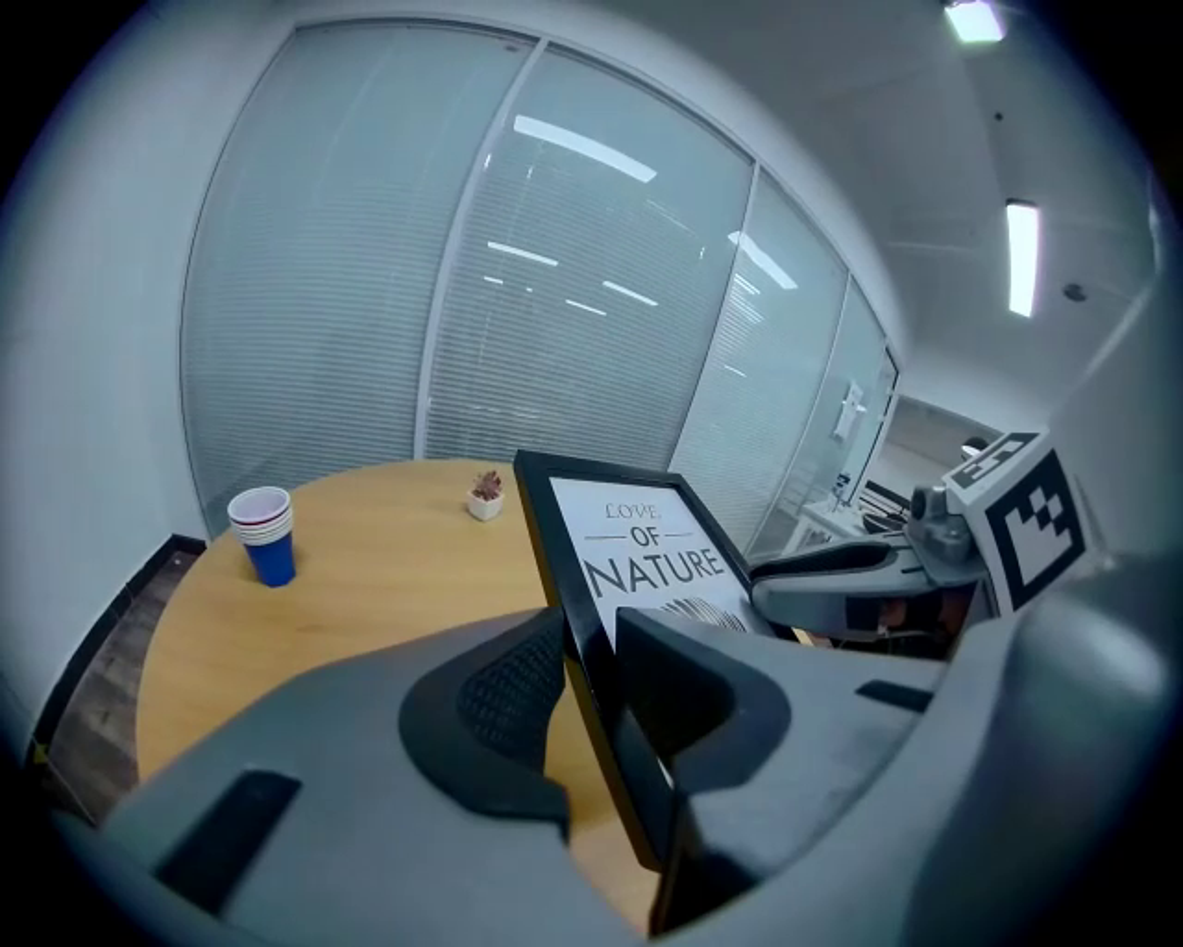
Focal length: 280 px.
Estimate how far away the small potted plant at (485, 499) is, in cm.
52.5
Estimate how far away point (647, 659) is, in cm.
7.9
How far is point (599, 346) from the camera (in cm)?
103.2
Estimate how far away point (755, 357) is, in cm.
132.0
